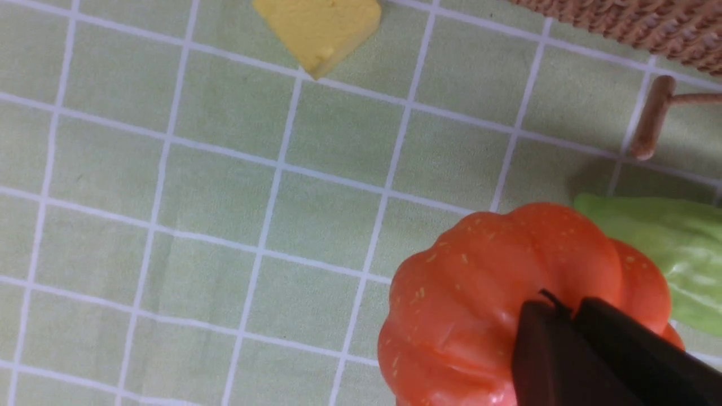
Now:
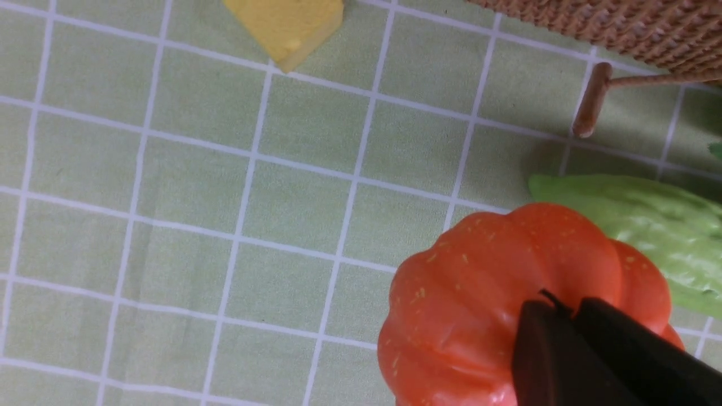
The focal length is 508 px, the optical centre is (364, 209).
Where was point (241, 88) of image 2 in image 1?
[268, 94]
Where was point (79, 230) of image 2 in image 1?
[99, 238]
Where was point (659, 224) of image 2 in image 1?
[719, 257]
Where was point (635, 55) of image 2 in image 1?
[699, 66]
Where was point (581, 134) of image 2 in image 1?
[639, 156]
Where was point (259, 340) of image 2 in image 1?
[280, 357]
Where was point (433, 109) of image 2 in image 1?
[472, 120]
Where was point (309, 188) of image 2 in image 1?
[337, 201]
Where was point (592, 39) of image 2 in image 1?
[652, 49]
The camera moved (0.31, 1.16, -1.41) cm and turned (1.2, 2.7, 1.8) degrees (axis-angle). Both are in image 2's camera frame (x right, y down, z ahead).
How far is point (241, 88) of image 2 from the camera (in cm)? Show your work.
Match in image 1: (268, 94)
Lens distortion: small
Without the rotation = (268, 94) rotated by (-1.2, -2.7, -1.8) degrees = (240, 107)
Parallax in y = 107 − 88 = 19 px
Pixels from centre = 107 − 209 = -102 px
Depth = (focal length × move down − pixels from centre × move ahead) / parallax = (508 × 1.16 − (-102) × (-1.41)) / 19 = (589.28 − 143.82) / 19 = 445.46 / 19 = 23.4 cm
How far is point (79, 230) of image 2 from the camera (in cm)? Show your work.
Match in image 1: (99, 238)
Lens distortion: small
Without the rotation = (99, 238) rotated by (-1.2, -2.7, -1.8) degrees = (69, 259)
Parallax in y = 259 − 230 = 29 px
Pixels from centre = 259 − 209 = 50 px
Depth = (focal length × move down − pixels from centre × move ahead) / parallax = (508 × 1.16 − 50 × (-1.41)) / 29 = (589.28 − (-70.5)) / 29 = 659.78 / 29 = 22.8 cm
